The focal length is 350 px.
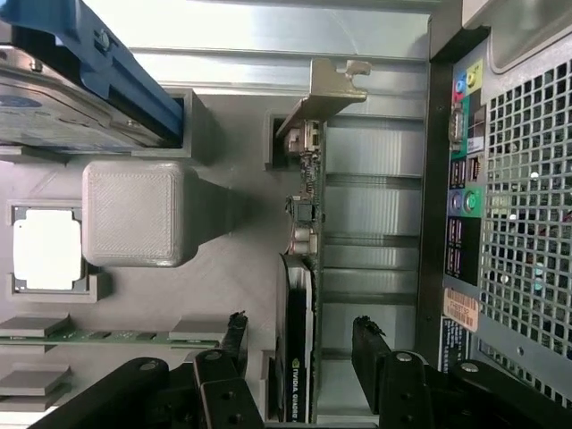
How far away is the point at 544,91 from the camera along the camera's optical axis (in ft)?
0.467

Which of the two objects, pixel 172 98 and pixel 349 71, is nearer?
pixel 349 71

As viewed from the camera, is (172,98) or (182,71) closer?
(172,98)

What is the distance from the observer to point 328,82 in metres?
0.112

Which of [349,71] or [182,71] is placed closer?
[349,71]

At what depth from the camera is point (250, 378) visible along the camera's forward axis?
236 mm

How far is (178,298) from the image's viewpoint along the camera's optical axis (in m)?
0.234

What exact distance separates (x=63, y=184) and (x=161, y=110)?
0.370 ft

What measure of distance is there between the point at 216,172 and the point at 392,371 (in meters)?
0.172

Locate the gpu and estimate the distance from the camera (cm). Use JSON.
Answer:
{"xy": [299, 366], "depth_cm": 16.0}

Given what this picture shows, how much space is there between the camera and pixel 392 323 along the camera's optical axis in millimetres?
242

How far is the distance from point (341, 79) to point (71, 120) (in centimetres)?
10.8

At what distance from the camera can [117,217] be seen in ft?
0.301

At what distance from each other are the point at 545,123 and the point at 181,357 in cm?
23.5

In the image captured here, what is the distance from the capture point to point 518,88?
16.0 centimetres

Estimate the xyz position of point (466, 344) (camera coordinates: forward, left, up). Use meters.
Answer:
(0.225, -0.117, -0.081)

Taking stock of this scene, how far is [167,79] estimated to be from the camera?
237mm

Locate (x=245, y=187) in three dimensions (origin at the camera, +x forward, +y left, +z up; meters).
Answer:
(0.232, 0.026, 0.021)
